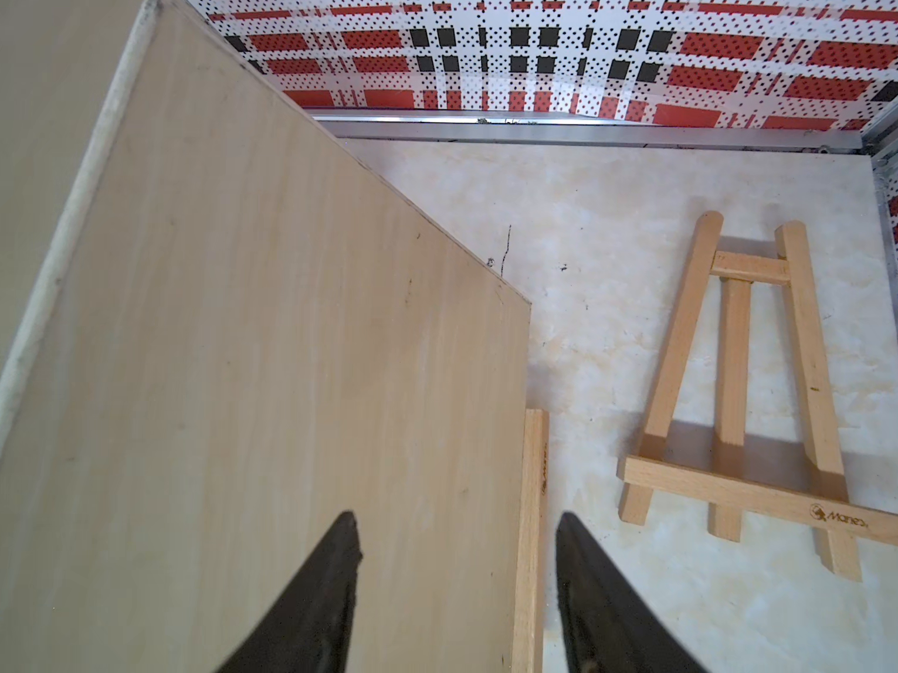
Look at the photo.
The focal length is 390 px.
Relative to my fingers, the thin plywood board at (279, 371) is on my left.
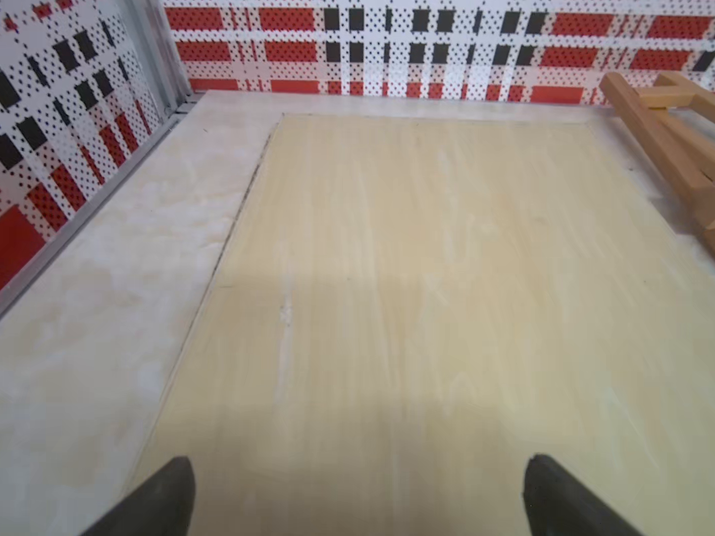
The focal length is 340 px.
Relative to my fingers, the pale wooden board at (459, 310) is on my right.
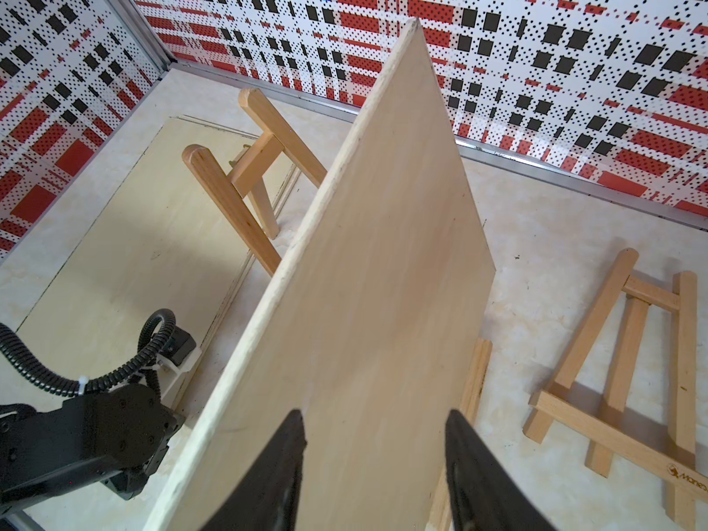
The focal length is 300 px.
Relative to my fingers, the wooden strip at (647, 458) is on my right.
